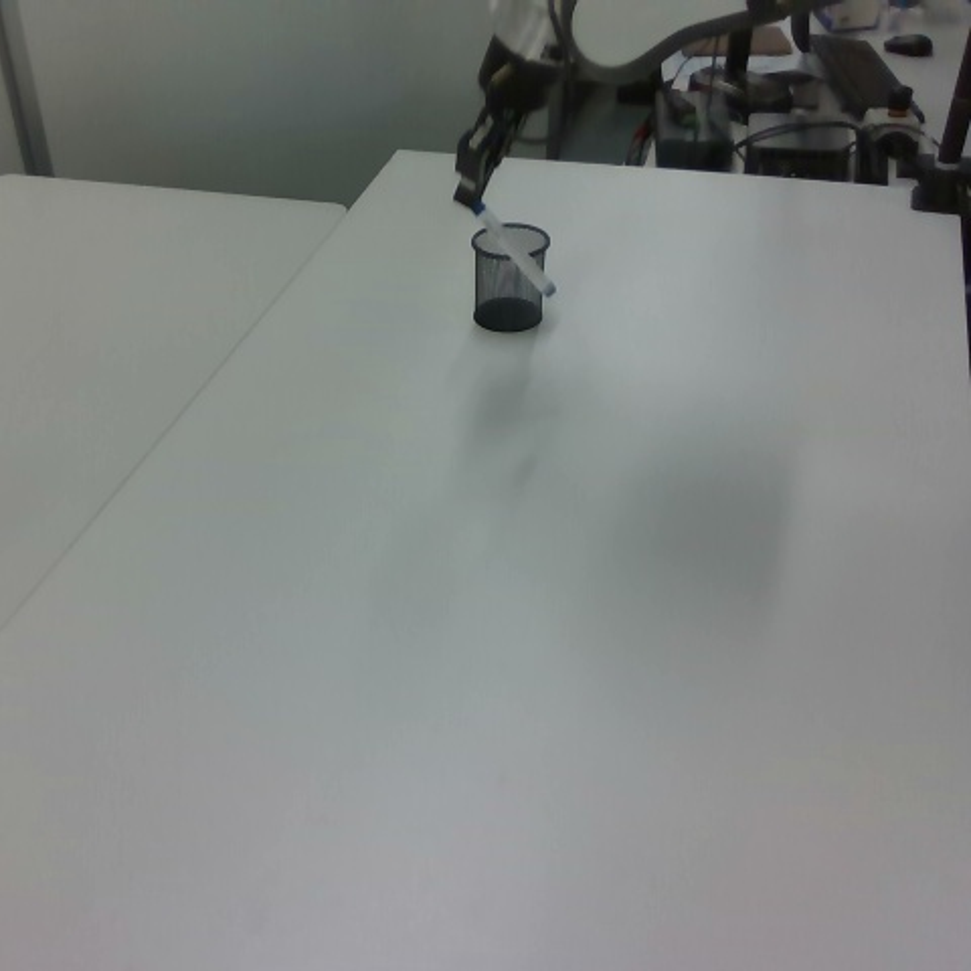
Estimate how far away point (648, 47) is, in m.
0.965
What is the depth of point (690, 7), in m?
0.938
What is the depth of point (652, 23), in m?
0.952
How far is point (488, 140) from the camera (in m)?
1.193
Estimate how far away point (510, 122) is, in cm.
119.0
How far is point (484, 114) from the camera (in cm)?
117.2
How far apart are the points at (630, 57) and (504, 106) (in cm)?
19.8
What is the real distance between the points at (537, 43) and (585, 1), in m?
0.135
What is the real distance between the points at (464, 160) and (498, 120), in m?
0.051
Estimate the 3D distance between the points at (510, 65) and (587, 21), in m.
0.175
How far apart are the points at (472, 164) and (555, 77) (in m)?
0.110
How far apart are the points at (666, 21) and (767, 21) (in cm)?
7.4
